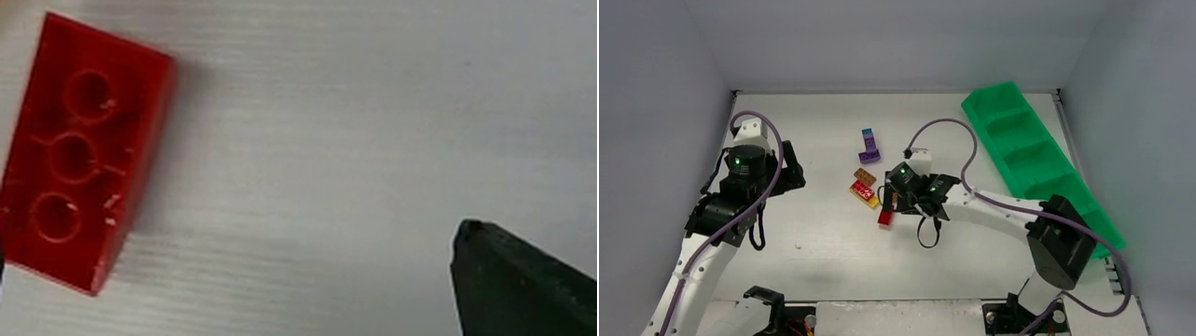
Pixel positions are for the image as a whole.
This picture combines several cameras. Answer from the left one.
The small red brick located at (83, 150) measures 34 mm across.
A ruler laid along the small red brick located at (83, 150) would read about 61 mm.
